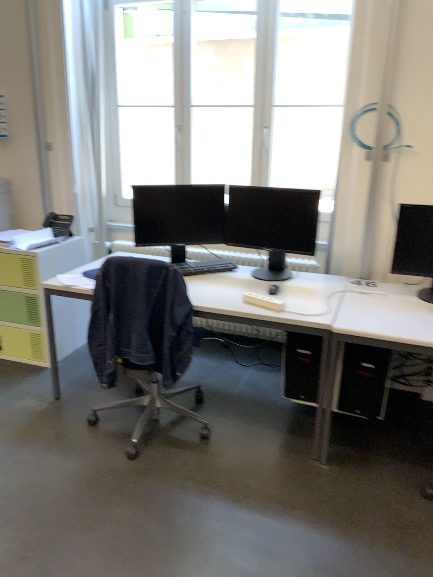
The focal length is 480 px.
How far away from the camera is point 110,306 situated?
2326 millimetres

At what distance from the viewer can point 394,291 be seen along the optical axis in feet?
8.76

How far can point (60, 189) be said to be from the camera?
138 inches

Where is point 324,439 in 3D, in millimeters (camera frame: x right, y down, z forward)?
(547, 789, 2414)

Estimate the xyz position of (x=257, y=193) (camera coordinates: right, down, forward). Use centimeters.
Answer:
(24, -51, 278)

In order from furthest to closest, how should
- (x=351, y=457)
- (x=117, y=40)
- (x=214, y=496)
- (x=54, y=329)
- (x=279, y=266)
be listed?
(x=117, y=40), (x=54, y=329), (x=279, y=266), (x=351, y=457), (x=214, y=496)

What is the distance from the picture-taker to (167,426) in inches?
102

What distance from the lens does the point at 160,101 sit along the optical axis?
147 inches

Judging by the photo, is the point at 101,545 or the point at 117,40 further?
the point at 117,40

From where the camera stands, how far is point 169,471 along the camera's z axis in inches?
90.0

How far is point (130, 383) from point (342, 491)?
139 centimetres

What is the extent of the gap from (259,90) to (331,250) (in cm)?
126

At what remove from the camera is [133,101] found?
421 cm

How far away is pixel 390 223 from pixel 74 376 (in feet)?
7.23

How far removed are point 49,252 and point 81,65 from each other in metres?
1.42

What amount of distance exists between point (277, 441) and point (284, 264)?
1039 millimetres

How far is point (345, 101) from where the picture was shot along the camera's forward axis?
107 inches

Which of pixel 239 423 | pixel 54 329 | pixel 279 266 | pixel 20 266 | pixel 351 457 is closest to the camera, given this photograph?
pixel 351 457

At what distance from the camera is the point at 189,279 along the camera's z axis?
2725mm

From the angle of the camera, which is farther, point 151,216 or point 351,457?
point 151,216

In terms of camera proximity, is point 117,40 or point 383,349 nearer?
point 383,349

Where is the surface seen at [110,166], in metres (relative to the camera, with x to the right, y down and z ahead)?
(-0.84, -0.92, 3.85)

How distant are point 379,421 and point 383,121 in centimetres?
165
